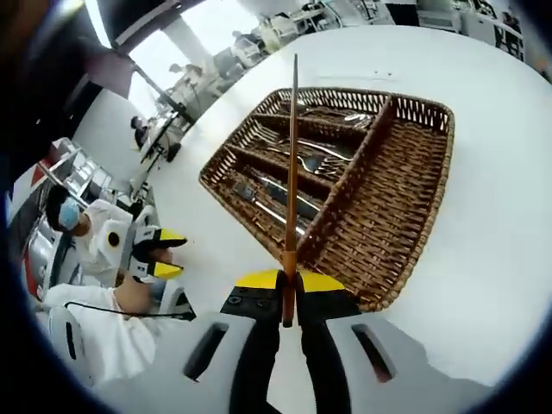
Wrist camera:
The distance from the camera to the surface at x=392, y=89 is 26.9 cm.
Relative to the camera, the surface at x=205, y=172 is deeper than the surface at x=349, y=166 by 14.4 cm.
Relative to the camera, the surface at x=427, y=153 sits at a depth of 17.4 cm.
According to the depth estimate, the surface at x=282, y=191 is 25.2 cm from the camera.
